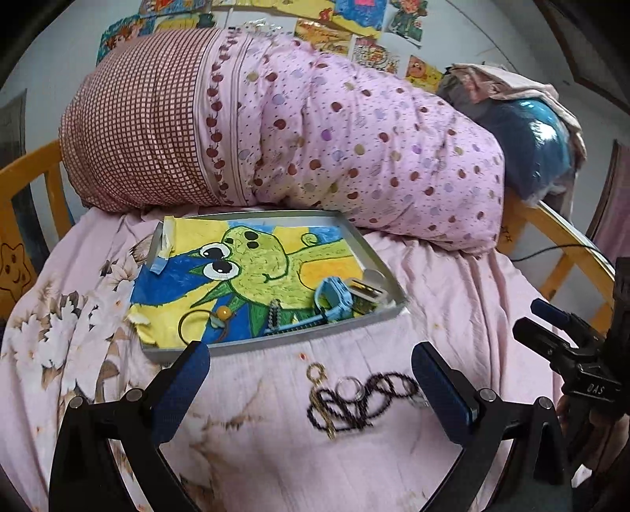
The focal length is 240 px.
The estimated distance from pixel (303, 113) to the gold-coloured key-like pendant seen at (316, 397) is 39.8 cm.
From the look of it, the light-blue plastic watch seen at (335, 299) is 30.7 cm from the camera.
The distance between the lens and pixel (202, 453) is 15.7 cm.
In this photo, of the gold-coloured key-like pendant seen at (316, 397) and the pink bedsheet seen at (244, 453), the more distant one is the gold-coloured key-like pendant.
In camera coordinates, the orange bead seen at (224, 313) has a depth of 27.0 cm.
The distance of pixel (392, 345) from the light-blue plastic watch seen at (335, 299) is about 9.9 cm.
The distance from the camera to pixel (303, 113) is 32.6 cm.
When pixel (168, 357) and pixel (389, 310) are compared by distance to the camera, the closer is pixel (168, 357).
